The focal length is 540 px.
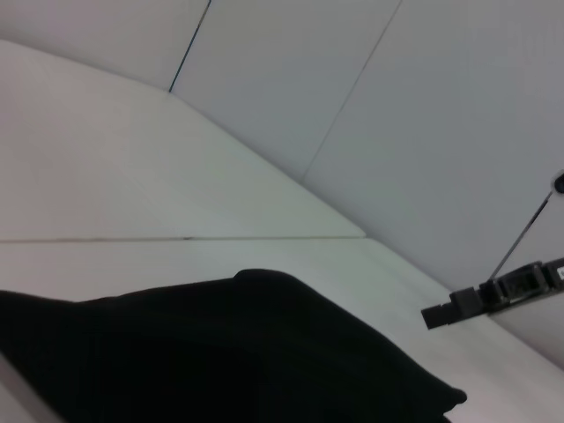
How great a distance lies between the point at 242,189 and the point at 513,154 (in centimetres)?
41.2

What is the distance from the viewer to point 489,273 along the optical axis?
2.747 ft

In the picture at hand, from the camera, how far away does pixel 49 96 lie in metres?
0.73

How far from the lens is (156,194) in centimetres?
61.1

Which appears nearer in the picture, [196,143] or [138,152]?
[138,152]

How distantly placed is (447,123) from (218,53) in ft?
1.63

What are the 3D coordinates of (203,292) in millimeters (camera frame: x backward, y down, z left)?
(-434, 63, 59)

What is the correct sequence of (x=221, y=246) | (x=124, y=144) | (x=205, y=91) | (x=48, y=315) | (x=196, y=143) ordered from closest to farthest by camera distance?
(x=48, y=315), (x=221, y=246), (x=124, y=144), (x=196, y=143), (x=205, y=91)

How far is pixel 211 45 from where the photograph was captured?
1.11m

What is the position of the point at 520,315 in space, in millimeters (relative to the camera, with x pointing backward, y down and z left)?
(-814, 152, -366)

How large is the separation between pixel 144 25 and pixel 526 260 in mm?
793

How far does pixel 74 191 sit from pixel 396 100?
0.59 meters

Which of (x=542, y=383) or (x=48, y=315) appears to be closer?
(x=48, y=315)

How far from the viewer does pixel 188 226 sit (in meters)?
0.57

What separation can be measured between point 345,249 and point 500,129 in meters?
0.30

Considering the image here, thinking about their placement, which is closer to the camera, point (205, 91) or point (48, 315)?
point (48, 315)

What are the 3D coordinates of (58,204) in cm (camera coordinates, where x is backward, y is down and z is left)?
(-47.2, -0.9, 19.0)

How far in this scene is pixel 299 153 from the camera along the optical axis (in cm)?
101.5

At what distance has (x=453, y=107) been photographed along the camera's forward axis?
0.86m

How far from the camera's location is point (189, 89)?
115.0 cm

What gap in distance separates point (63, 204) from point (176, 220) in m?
0.12

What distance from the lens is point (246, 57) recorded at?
1073 mm

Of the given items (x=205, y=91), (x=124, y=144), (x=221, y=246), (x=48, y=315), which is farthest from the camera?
(x=205, y=91)
